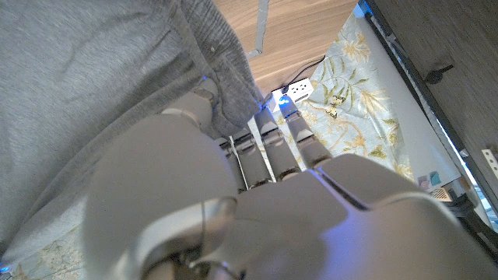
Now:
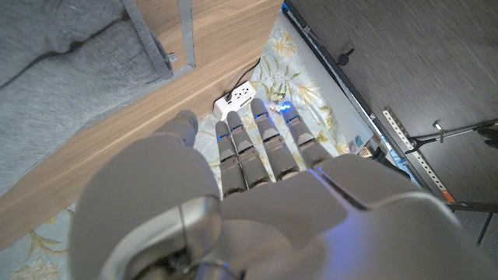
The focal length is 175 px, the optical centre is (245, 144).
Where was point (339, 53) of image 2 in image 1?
[430, 68]
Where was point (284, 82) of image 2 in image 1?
[347, 86]
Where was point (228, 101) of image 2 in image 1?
[284, 94]
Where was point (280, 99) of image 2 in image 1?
[338, 103]
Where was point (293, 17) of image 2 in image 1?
[377, 23]
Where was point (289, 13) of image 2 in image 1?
[372, 19]
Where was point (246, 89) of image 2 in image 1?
[304, 86]
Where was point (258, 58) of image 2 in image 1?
[322, 56]
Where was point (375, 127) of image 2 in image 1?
[465, 169]
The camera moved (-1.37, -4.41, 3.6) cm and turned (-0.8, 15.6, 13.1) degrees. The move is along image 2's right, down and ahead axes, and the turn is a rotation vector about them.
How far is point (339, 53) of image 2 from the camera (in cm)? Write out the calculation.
Match in image 1: (430, 68)
Lens distortion: small, but non-square pixels can throw off triangulation
Depth ≈ 158.2 cm
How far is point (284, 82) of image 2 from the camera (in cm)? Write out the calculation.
Match in image 1: (347, 86)
Lens distortion: small
Without the rotation = (347, 86) rotated by (0.8, -15.6, -13.1) degrees = (277, 75)
Parallax in x = 277 - 284 = -7 px, too small to triangulate
Depth ≈ 66.4 cm
